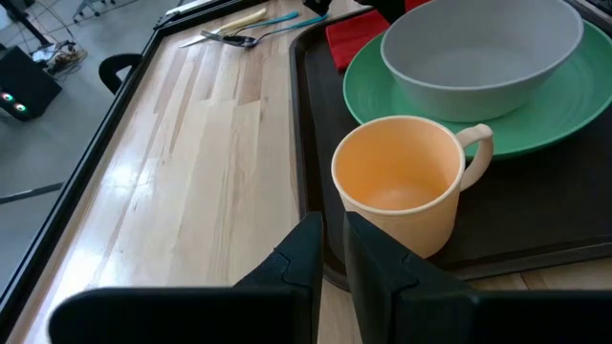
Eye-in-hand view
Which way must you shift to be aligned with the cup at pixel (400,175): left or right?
right

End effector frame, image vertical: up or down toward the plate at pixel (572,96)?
up

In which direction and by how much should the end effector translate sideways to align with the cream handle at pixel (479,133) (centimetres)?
right: 11.1

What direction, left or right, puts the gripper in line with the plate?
right

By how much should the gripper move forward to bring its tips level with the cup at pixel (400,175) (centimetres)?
15.7

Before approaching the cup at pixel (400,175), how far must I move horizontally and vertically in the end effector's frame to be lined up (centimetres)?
right: 6.9, down: 3.7

